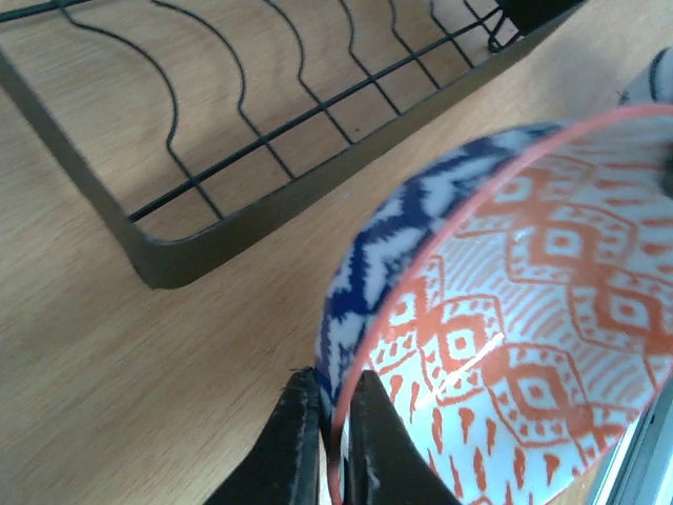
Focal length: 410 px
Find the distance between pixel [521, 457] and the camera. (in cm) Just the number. 13.0
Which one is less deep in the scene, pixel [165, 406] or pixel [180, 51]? pixel [165, 406]
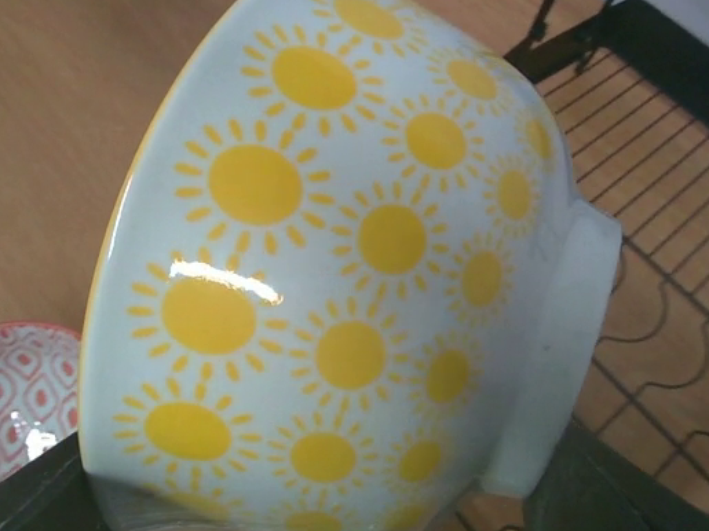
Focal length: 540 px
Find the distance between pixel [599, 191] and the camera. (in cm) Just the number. 40.5
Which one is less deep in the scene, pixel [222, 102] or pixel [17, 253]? pixel [222, 102]
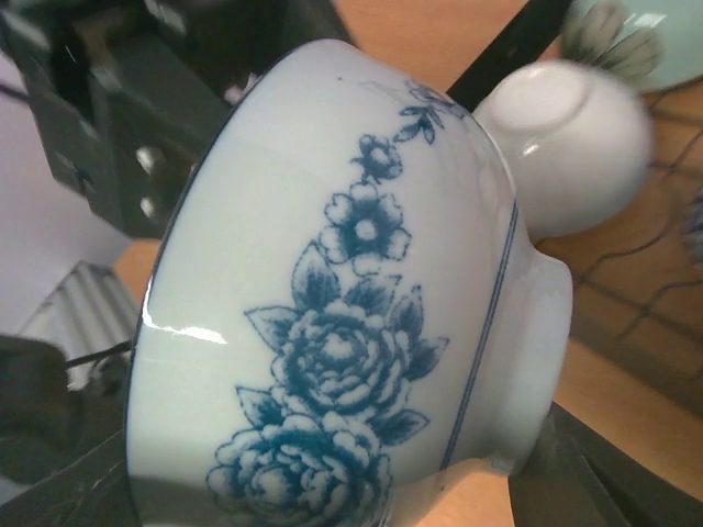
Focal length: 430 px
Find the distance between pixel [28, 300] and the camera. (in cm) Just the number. 58.9
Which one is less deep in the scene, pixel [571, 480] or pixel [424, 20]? pixel [571, 480]
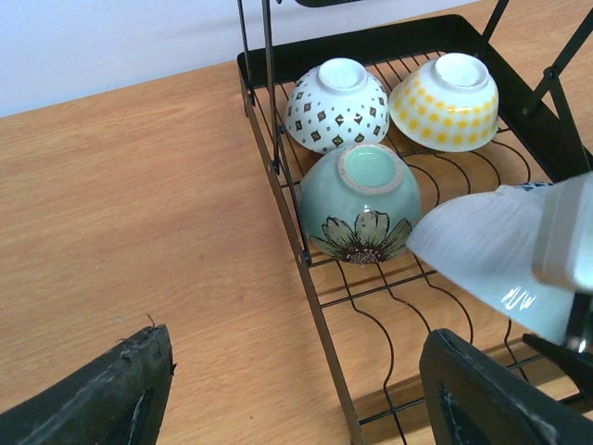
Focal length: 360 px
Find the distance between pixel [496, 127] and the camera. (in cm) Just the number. 39.0
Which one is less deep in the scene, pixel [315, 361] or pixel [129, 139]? pixel [315, 361]
